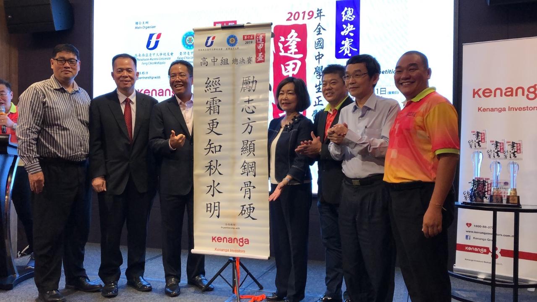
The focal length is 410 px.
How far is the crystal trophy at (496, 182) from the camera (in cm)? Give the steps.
Endpoints: (496, 161), (496, 203)
Physical size ≈ 27.9 cm
Size in pixels = 203 − 161 = 42 px
Distance from the camera = focal length × physical size / size in pixels = 410 × 27.9 / 42 = 272.4 cm
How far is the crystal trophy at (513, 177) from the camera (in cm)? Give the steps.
Endpoints: (513, 161), (512, 204)
Physical size ≈ 29.8 cm
Size in pixels = √((513 − 512)² + (204 − 161)²) = 43 px
Distance from the camera = focal length × physical size / size in pixels = 410 × 29.8 / 43 = 284.1 cm
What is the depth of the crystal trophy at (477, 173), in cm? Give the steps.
Endpoints: (477, 150), (477, 202)
Physical size ≈ 38.2 cm
Size in pixels = 202 − 150 = 52 px
Distance from the camera = focal length × physical size / size in pixels = 410 × 38.2 / 52 = 301.2 cm
